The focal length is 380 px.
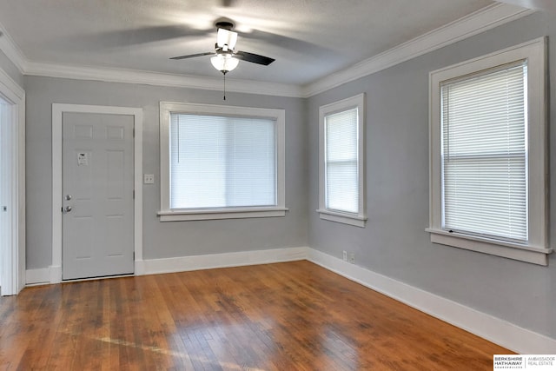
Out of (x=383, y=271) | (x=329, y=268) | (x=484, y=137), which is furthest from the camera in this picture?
(x=329, y=268)

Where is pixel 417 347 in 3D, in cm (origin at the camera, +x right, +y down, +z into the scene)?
(103, 119, 277)

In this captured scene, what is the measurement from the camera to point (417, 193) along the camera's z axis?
360 cm

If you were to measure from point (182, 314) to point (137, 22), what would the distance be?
256 centimetres

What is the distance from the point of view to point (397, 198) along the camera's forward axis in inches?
152

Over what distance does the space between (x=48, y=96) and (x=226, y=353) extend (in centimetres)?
359

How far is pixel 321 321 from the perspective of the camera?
3248 mm

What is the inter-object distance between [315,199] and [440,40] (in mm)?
2726

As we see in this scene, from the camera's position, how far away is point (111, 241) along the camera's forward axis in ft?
15.1

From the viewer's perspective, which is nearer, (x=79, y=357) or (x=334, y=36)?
(x=79, y=357)

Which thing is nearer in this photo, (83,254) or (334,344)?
(334,344)

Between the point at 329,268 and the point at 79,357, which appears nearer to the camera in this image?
the point at 79,357

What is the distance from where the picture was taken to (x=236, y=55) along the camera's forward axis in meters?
3.13

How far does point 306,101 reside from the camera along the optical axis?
18.3ft

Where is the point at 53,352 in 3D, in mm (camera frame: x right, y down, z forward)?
(-1599, 1188, 2672)

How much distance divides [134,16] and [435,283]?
3419mm

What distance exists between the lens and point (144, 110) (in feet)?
15.5

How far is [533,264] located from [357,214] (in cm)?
204

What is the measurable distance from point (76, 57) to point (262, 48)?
2.05 m

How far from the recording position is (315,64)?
4355 mm

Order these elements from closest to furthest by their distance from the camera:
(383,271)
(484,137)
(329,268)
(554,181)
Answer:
(554,181)
(484,137)
(383,271)
(329,268)

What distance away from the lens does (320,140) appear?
5227 mm

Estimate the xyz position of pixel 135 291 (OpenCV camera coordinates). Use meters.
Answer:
(-1.54, 1.15, 4.07)
